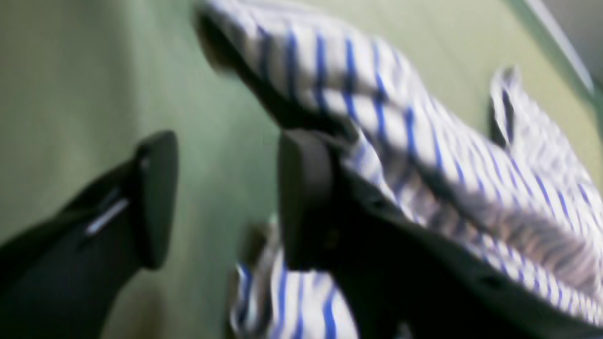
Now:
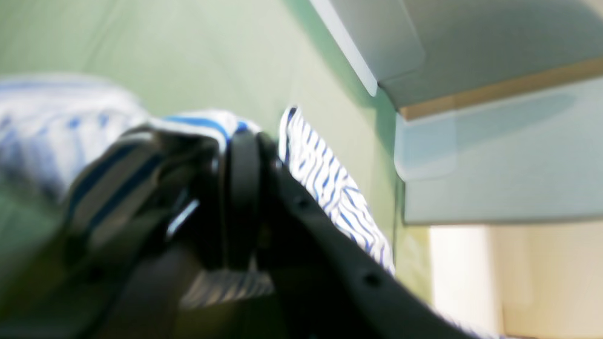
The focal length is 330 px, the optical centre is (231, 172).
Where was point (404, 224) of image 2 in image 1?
out of view
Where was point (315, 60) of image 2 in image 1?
[524, 35]
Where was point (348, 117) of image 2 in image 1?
[570, 104]
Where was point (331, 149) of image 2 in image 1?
[555, 134]
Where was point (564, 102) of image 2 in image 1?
out of view
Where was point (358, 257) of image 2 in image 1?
on the gripper
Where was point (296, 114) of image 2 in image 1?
[511, 81]
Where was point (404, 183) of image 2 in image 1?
out of view
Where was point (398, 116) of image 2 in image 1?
out of view
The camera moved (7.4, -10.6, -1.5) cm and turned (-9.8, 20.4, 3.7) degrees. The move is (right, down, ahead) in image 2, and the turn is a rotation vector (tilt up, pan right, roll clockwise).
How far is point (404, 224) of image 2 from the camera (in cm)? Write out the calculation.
Match in image 1: out of view, so can't triangulate
Estimated depth ≈ 66.6 cm
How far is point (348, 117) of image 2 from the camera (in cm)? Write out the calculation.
Match in image 1: (570, 104)
Lens distortion: too large to triangulate
Estimated depth ≈ 55.7 cm
